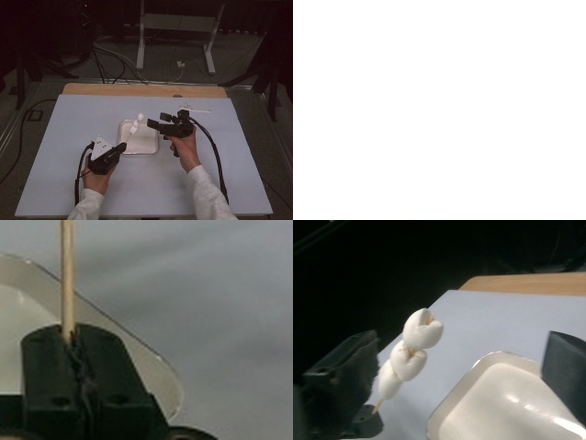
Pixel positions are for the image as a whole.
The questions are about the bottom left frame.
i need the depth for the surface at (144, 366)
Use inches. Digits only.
9.9
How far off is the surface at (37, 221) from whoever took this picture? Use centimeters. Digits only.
37.0
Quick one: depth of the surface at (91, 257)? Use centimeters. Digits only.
34.7
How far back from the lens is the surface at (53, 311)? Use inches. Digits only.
11.1
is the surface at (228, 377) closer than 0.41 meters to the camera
yes
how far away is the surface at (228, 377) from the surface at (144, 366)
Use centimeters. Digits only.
5.4
